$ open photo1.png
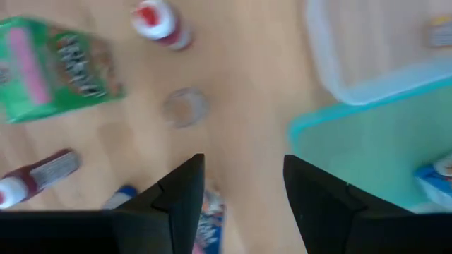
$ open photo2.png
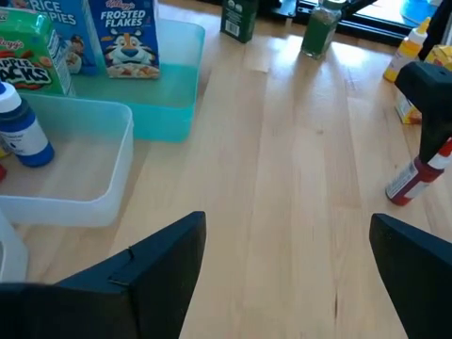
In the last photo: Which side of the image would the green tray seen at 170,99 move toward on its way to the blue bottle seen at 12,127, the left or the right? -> left
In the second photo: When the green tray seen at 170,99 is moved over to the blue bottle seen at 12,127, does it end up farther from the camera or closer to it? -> closer
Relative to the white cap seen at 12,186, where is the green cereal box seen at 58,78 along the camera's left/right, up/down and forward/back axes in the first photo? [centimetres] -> 7.4 cm to the right, 10.0 cm up, 3.9 cm back
